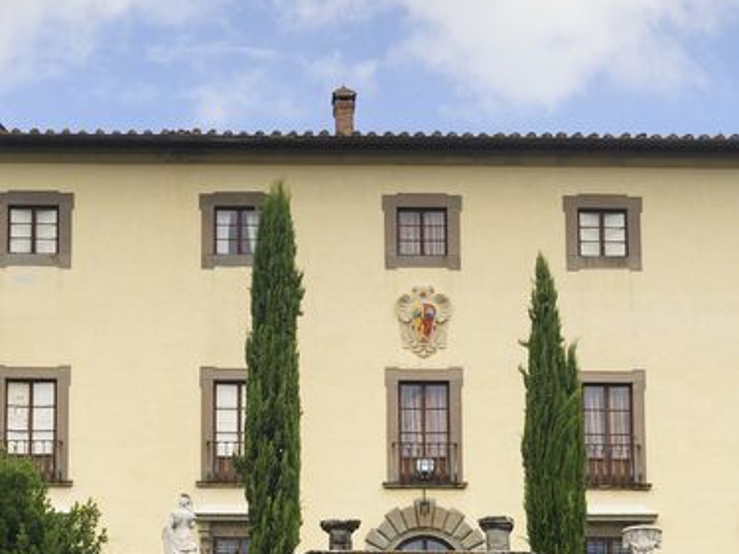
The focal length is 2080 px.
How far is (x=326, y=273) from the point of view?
35.4m

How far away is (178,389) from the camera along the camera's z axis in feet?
114

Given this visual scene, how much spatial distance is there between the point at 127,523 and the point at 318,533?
10.4ft

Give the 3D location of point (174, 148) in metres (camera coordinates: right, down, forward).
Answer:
(-3.29, -2.15, 35.49)

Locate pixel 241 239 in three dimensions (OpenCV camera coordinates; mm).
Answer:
(-2165, -628, 35425)

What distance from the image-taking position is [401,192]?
117ft

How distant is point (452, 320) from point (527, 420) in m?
3.14

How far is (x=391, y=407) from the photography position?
115 feet

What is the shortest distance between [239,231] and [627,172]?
22.2 feet

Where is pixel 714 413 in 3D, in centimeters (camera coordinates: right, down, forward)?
(585, 230, 3511)

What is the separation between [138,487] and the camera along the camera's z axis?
34.3 meters

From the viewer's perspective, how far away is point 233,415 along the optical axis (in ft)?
114

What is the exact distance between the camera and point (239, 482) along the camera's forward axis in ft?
112

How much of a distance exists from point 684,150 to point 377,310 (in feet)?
19.6

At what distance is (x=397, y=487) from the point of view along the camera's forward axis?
34500 millimetres

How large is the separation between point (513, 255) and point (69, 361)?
771 cm

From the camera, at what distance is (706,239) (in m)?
35.8

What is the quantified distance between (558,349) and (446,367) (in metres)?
2.93
